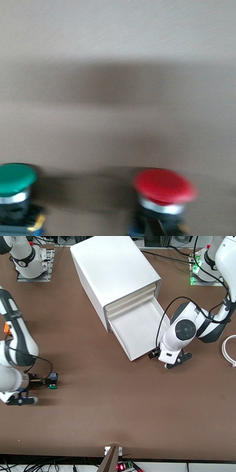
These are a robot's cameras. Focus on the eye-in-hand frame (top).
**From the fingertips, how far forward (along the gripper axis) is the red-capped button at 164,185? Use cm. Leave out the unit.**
0.8

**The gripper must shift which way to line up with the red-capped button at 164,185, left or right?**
right

